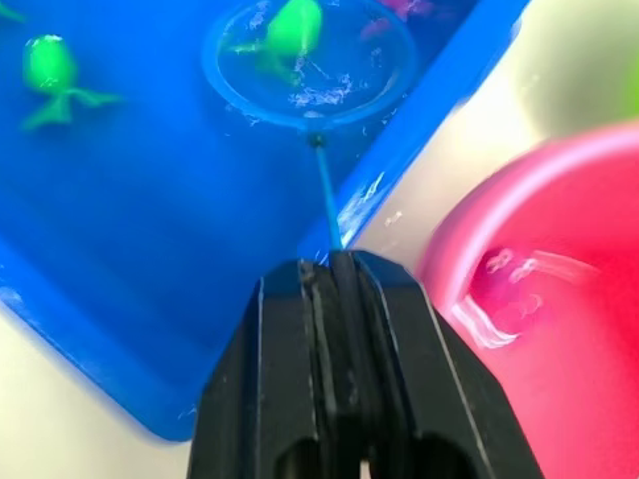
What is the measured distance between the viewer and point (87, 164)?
0.634 feet

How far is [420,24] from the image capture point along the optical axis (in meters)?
0.208

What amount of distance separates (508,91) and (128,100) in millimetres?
152

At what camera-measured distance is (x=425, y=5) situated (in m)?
0.210

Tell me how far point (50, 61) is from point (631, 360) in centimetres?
24.0

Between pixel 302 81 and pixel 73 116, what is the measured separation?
0.091 metres

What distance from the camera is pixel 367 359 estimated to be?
66 mm

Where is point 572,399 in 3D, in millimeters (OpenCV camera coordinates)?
(88, 56, 184)

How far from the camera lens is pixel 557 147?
0.418 feet

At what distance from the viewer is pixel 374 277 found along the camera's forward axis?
7.5cm

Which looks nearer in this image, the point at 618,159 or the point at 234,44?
the point at 618,159

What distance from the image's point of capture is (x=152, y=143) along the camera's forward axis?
0.195 m

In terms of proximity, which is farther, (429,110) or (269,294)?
(429,110)

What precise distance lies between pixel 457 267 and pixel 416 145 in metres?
0.035

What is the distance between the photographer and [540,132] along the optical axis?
21.1cm

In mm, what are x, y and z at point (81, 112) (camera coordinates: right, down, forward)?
(-94, -50, 198)

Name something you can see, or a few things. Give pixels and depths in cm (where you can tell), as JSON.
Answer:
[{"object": "green fish", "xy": [293, 21], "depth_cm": 19.3}, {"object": "net", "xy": [310, 65]}, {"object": "pink bucket", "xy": [588, 352], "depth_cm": 18.7}]

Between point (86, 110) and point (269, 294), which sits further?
point (86, 110)
